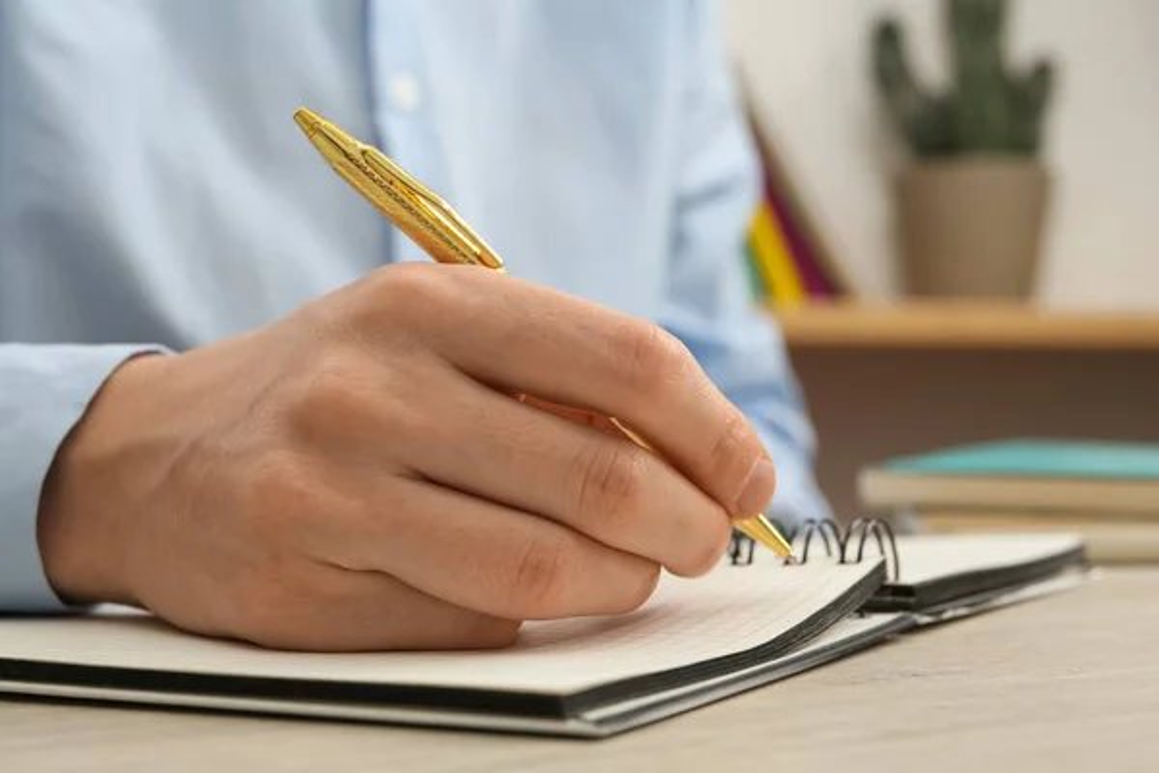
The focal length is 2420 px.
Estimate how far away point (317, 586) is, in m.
0.454
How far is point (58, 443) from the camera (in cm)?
50.5
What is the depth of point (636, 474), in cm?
44.8
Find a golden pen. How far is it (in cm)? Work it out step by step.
Position in the image: (441, 236)
Opposite edges: (302, 109), (792, 553)
Size in the image = sqrt((792 - 302)^2 + (553 - 109)^2) = 661 px
Real size: about 12.8 cm
Distance from the camera = focal length * real size / size in the image = 2420 * 12.8 / 661 = 46.9 cm
